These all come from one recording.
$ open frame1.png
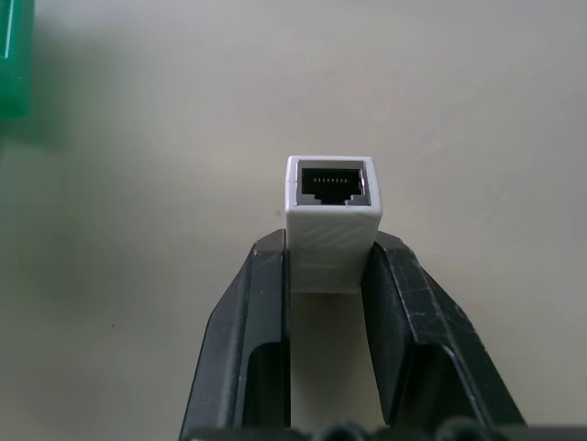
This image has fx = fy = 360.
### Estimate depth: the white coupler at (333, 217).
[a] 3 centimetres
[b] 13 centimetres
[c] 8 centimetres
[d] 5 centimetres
c

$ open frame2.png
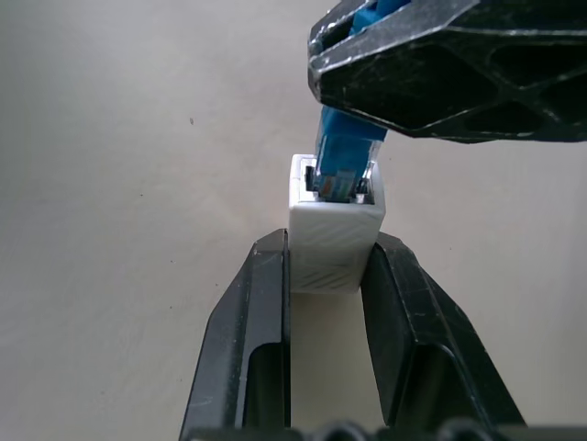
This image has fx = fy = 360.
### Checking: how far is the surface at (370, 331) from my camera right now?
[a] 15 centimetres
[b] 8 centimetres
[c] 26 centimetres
b

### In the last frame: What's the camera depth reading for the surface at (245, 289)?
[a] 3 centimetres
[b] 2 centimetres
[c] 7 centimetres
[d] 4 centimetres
c

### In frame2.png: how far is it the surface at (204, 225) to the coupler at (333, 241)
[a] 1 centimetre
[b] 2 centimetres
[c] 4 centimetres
c

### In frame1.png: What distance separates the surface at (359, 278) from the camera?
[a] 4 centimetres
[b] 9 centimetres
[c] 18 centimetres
b

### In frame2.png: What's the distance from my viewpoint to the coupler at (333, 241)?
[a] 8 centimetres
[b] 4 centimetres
a

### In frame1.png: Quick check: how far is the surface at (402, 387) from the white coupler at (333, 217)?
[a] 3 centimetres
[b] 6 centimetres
a

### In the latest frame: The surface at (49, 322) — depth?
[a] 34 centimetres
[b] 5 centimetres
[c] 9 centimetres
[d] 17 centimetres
c

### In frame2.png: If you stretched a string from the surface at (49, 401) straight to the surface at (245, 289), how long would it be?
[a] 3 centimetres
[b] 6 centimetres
b

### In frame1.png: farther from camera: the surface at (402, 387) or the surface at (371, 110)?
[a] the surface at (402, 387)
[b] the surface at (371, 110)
b

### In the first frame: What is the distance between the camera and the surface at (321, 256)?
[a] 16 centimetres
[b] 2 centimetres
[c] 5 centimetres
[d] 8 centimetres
d

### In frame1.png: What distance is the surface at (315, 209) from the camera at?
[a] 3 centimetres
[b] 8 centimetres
b

